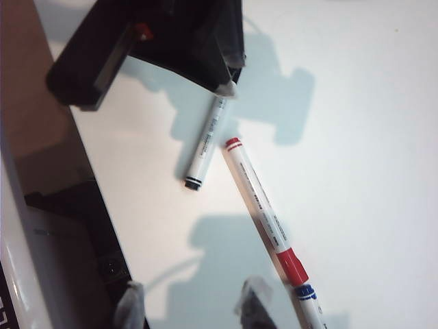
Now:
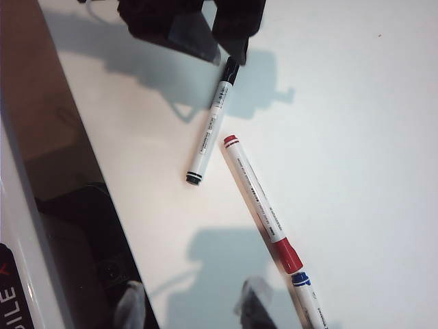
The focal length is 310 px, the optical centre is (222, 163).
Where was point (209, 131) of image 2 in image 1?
[210, 133]
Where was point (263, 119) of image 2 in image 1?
[267, 120]
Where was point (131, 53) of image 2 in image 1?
hidden
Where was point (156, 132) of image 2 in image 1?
[153, 133]
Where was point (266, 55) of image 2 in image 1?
[272, 50]
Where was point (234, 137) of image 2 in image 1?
[237, 140]
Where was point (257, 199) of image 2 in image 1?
[261, 207]
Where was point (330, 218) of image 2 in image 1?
[337, 227]
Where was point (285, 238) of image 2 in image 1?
[289, 249]
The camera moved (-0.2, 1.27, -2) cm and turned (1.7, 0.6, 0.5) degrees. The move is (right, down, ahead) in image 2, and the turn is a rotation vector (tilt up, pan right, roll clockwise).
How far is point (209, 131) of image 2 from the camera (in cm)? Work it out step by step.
In image 1: (210, 133)
Lens distortion: small
With the camera's turn undone = (210, 133) rotated by (-1.7, -0.6, -0.5) degrees = (207, 142)
Disparity in y = 142 - 131 = 11 px
Pixels from centre = 142 - 163 = -21 px
Depth = (focal length * move down - pixels from centre * move ahead) / disparity = (310 * 1.27 - (-21) * (-2)) / 11 = (393.7 - 42) / 11 = 351.7 / 11 = 32.0 cm
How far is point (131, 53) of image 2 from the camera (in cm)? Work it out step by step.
In image 1: hidden, so can't triangulate
Depth: about 34.5 cm
